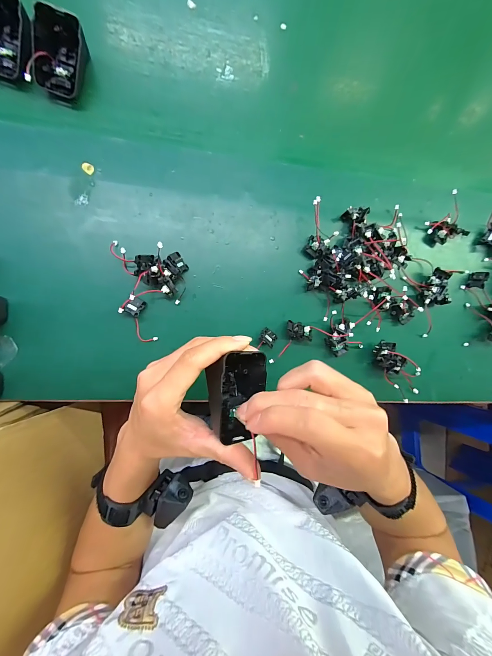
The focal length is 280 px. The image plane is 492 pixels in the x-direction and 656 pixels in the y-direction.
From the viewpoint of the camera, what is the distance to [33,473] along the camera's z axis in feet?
0.94

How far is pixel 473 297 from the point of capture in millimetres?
390

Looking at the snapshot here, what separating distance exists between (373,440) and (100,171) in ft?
1.22

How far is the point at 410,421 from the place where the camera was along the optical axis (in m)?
0.98

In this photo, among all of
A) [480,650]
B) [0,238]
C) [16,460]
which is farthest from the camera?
[0,238]

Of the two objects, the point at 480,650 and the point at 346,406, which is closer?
the point at 346,406

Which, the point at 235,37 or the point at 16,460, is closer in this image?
the point at 16,460

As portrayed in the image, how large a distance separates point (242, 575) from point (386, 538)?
0.619ft

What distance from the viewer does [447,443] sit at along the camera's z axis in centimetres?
123.8

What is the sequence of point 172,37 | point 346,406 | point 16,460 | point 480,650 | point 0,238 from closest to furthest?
1. point 346,406
2. point 480,650
3. point 16,460
4. point 0,238
5. point 172,37

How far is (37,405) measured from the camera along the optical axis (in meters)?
0.34

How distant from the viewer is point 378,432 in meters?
0.17

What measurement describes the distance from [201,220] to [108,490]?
11.90 inches

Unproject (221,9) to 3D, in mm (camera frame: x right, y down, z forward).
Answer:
(-30, -388, 338)

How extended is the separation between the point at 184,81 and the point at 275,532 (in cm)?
53.8

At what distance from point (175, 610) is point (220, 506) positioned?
0.370 ft

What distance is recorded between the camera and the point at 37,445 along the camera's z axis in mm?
292

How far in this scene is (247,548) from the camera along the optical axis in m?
0.28

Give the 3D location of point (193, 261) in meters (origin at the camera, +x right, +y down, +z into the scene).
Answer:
(-0.062, -0.078, 0.328)

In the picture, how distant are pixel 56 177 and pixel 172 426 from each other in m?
0.30

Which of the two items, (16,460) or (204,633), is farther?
(16,460)

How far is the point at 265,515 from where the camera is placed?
0.34 meters

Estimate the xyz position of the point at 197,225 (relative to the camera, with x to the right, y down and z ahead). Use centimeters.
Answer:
(-5.7, -12.1, 32.7)
